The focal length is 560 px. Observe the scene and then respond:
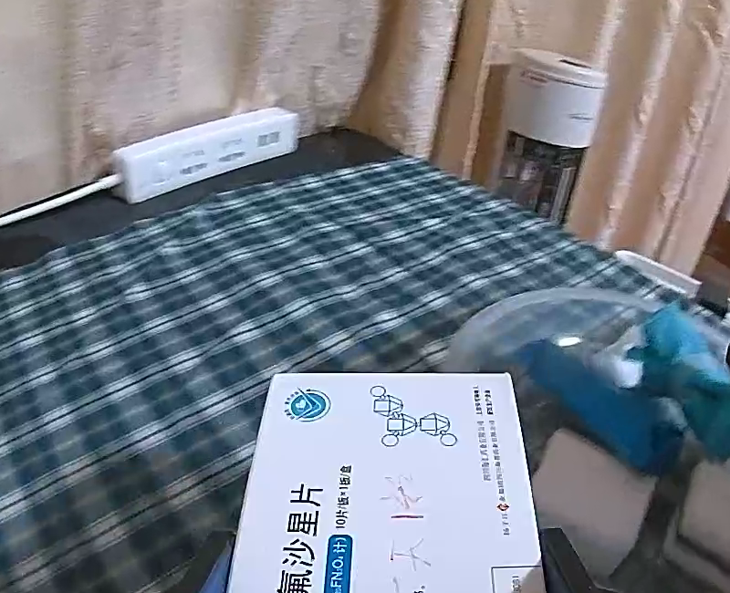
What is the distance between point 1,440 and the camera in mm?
236

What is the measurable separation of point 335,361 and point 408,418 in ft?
0.560

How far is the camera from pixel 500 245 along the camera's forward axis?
425 mm

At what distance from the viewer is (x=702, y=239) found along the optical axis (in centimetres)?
124.9

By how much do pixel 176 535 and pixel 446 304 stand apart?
8.49 inches

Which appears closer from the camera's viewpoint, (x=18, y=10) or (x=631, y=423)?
(x=631, y=423)

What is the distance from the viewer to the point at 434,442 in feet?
0.406

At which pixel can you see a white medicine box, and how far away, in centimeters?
(388,574), 9.7 centimeters

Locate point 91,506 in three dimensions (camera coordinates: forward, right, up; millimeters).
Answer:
(212, -121, -86)

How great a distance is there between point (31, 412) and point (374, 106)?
47.6 cm

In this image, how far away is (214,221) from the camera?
1.410 ft

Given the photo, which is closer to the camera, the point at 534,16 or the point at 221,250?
the point at 221,250

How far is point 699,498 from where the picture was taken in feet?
0.652

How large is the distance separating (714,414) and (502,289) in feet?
0.557

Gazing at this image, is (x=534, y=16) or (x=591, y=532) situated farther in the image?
(x=534, y=16)

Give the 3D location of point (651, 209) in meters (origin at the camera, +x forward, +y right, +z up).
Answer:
(1.064, 0.592, 0.202)

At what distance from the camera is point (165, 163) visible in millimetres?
465

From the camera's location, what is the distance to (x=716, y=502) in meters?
0.197
